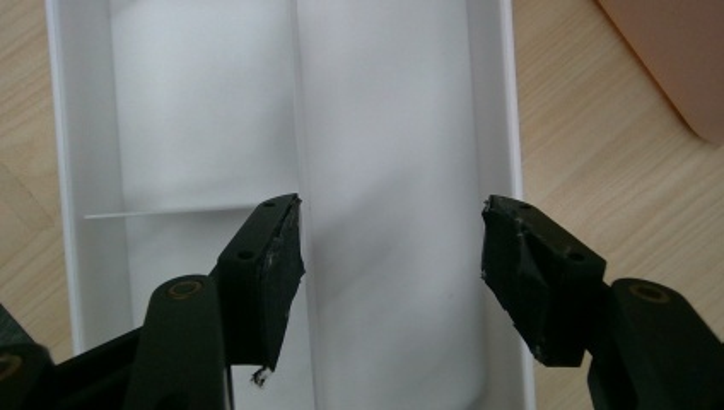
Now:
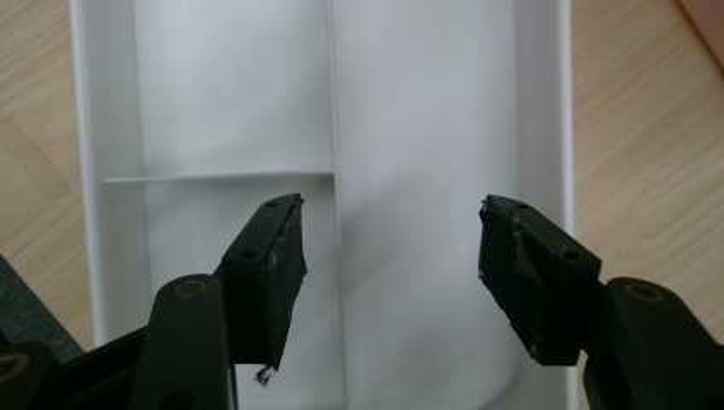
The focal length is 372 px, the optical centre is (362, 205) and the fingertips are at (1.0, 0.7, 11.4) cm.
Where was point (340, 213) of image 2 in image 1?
[309, 232]
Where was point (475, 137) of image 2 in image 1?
[438, 156]
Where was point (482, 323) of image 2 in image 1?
[458, 331]
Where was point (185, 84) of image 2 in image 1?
[162, 122]
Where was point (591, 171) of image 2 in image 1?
[548, 192]
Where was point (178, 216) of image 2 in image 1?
[157, 248]
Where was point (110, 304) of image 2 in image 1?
[88, 334]
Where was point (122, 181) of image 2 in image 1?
[101, 217]
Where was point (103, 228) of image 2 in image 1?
[83, 262]
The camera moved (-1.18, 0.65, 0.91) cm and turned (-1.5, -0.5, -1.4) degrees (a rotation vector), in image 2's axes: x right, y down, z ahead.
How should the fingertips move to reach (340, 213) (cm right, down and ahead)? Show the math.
Match in image 1: (309, 232)
Lens distortion: small
Without the rotation = (309, 232) rotated by (1.5, 0.5, 1.4) degrees = (312, 221)
Shift in x = 312 − 340 = -28 px
Pixels from centre = 312 − 362 = -50 px
Depth = (focal length × move right − pixels from centre × move ahead) / shift = (372 × (-1.18) − (-50) × 0.91) / (-28) = (-438.96 − (-45.5)) / (-28) = -393.46 / (-28) = 14.1 cm
Right of the camera = (x − centre x) × depth / focal length = (340 − 362) × 14.1 / 372 = -0.8 cm
Down from the camera = (y − centre y) × depth / focal length = (213 − 205) × 14.1 / 372 = 0.3 cm
Offset = (right, down, depth) − fingertips = (-0.8, 0.3, 14.1) − (1.0, 0.7, 11.4) = (-1.8, -0.4, 2.7) cm
Between the fingers? no
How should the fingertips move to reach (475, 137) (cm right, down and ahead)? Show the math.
Match in image 1: (438, 156)
Lens distortion: small
Without the rotation = (438, 156) rotated by (1.5, 0.5, 1.4) degrees = (443, 148)
Shift in x = 443 − 475 = -32 px
Pixels from centre = 443 − 362 = 81 px
Depth = (focal length × move right − pixels from centre × move ahead) / shift = (372 × (-1.18) − 81 × 0.91) / (-32) = (-438.96 − 73.71) / (-32) = -512.67 / (-32) = 16.0 cm
Right of the camera = (x − centre x) × depth / focal length = (475 − 362) × 16.0 / 372 = 4.9 cm
Down from the camera = (y − centre y) × depth / focal length = (137 − 205) × 16.0 / 372 = -2.9 cm
Offset = (right, down, depth) − fingertips = (4.9, -2.9, 16.0) − (1.0, 0.7, 11.4) = (3.9, -3.6, 4.6) cm
Between the fingers? no
